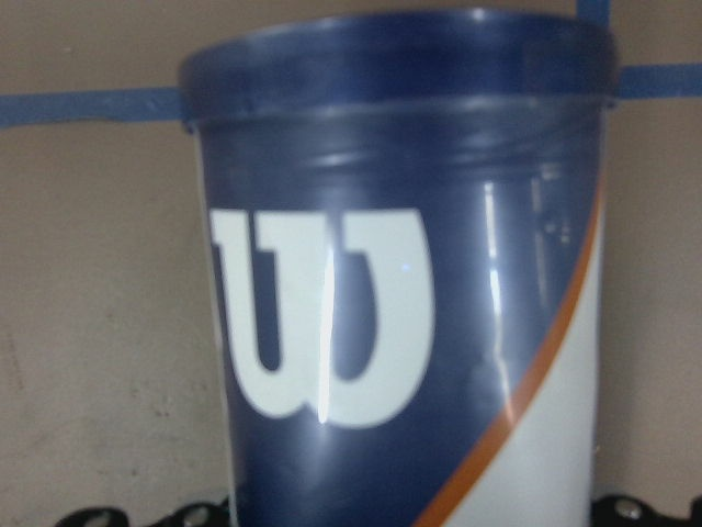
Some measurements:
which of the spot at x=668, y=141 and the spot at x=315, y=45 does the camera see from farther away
The spot at x=668, y=141.

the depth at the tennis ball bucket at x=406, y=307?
8.8 cm.

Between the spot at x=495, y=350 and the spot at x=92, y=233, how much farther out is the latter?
7.2 cm.

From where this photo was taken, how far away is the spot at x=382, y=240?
8.6 cm.

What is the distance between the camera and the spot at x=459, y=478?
9.2 cm.

